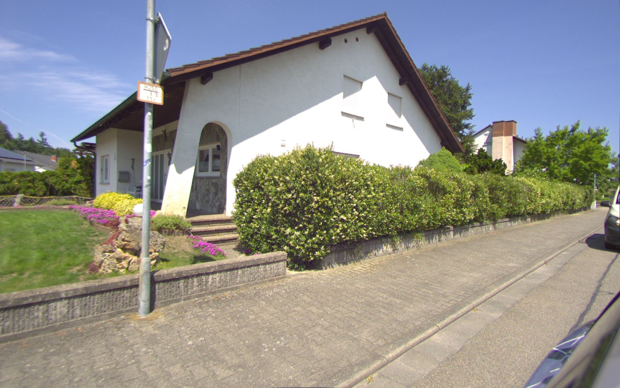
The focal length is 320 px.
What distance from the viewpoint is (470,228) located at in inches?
387

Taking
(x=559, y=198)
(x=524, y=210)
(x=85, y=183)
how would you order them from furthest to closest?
(x=85, y=183) > (x=559, y=198) > (x=524, y=210)

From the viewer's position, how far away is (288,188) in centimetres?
567

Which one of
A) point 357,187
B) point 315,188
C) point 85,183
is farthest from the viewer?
point 85,183

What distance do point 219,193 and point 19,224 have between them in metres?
4.66

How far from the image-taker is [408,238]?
733cm

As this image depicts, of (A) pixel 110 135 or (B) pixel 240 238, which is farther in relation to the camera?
(A) pixel 110 135

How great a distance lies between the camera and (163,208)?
767 centimetres

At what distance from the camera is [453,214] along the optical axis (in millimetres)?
8592

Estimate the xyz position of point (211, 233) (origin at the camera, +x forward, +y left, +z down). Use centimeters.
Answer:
(786, 230, 101)

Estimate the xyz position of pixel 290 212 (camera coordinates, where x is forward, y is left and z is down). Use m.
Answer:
(5.86, 0.29, 0.39)

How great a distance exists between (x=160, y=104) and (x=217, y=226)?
5073 millimetres

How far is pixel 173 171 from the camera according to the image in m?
7.65

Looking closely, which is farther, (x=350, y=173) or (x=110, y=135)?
(x=110, y=135)

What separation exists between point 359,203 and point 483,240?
5450mm

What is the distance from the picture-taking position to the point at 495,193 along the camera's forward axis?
1154 cm

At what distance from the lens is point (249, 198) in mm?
6621

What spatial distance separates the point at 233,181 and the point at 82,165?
59.0ft

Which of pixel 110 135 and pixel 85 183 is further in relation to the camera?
pixel 85 183

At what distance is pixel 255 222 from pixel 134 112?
707 centimetres

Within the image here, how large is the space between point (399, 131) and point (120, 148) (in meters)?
12.3

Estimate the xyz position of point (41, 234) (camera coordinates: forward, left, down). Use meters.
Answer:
(6.41, 5.29, 0.85)

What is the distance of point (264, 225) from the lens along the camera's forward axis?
242 inches
